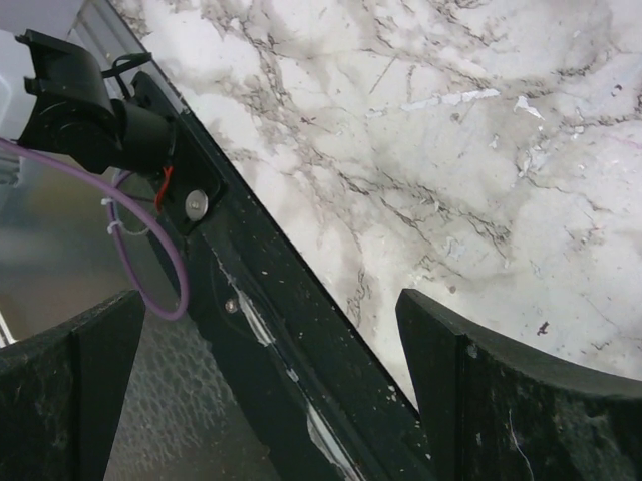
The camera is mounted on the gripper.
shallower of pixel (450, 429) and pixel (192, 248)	pixel (450, 429)
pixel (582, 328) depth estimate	24.2 centimetres
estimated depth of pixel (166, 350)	41.4 centimetres
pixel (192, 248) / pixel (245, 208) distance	7.1 centimetres
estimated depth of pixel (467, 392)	9.5 centimetres
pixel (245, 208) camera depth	37.6 centimetres
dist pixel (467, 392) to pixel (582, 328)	18.3 centimetres
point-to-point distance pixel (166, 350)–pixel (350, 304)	20.8 centimetres
